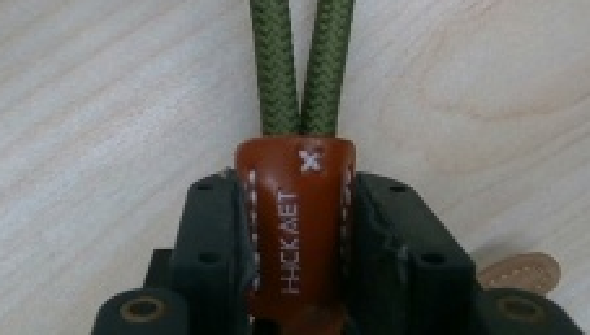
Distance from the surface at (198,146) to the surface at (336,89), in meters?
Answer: 0.041 m or so.
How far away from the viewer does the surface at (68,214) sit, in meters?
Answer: That's 0.118 m.
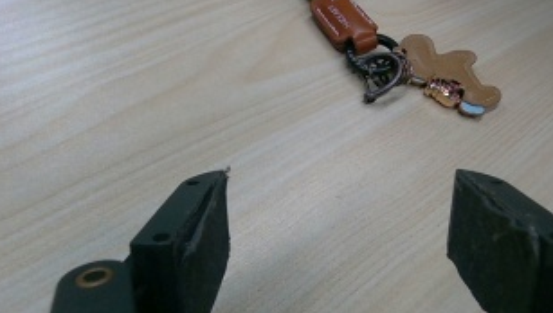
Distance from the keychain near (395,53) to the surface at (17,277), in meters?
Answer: 0.174 m or so.
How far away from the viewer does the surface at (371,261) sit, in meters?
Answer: That's 0.138 m.
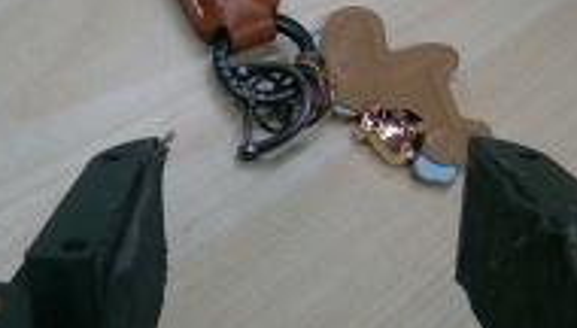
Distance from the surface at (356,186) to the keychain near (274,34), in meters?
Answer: 0.046 m or so.
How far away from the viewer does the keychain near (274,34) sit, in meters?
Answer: That's 0.176 m.
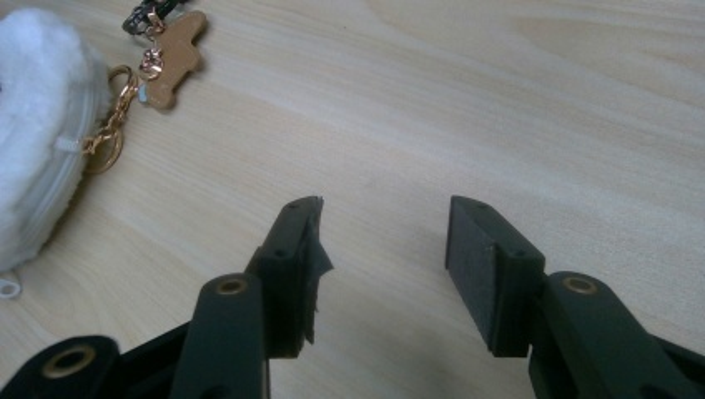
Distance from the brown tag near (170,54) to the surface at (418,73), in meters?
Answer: 0.132 m or so.
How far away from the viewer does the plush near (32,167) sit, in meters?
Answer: That's 0.161 m.
